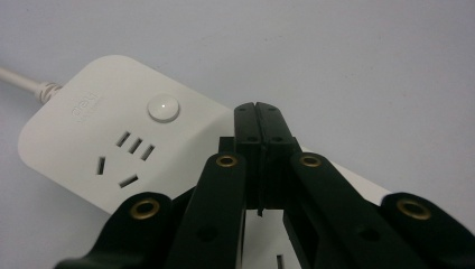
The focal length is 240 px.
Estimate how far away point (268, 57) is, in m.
0.183
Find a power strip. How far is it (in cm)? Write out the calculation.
Location: (72, 135)
Edges: (88, 200), (161, 74)
Apparent size = √((161 − 88)² + (200 − 74)²) = 146 px
Real size ≈ 6.8 cm
Distance from the camera = focal length × real size / apparent size = 240 × 6.8 / 146 = 11.2 cm
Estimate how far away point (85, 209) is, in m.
0.123
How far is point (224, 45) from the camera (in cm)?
18.2
